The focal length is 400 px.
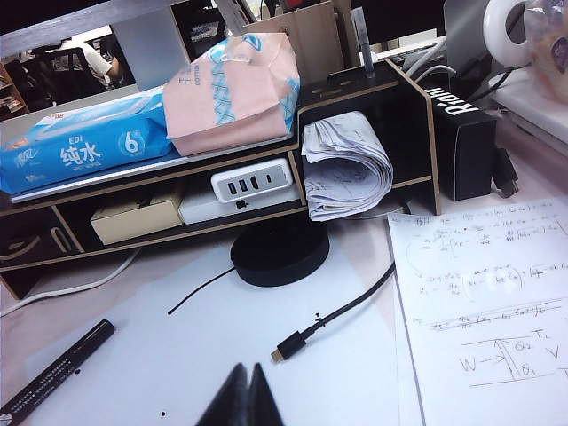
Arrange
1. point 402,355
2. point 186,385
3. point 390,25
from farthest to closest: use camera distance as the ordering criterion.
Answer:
point 390,25 → point 186,385 → point 402,355

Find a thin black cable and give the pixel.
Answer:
[333, 314]

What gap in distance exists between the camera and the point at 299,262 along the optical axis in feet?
1.206

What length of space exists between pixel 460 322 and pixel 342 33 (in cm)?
40.6

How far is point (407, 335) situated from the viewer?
28.6cm

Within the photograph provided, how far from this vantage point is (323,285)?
35.7 cm

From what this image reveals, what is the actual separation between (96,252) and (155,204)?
0.087m

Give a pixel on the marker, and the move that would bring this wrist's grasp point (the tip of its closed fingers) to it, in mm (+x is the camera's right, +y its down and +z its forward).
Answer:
(56, 371), offset (-181, 93, 235)

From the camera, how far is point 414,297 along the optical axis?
1.029ft

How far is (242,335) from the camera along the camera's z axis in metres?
0.329

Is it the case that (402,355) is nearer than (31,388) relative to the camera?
Yes

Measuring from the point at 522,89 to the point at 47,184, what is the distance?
1.757 feet

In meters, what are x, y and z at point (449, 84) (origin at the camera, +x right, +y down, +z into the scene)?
(0.231, -0.183, 0.583)

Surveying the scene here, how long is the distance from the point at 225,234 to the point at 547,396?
34.4 centimetres

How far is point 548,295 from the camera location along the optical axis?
286 millimetres

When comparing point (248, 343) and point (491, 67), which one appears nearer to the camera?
point (248, 343)

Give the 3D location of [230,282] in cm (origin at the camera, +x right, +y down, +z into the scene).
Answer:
(-5.7, 6.9, 39.4)

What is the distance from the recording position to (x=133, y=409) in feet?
0.956

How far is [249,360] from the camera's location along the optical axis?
0.995ft
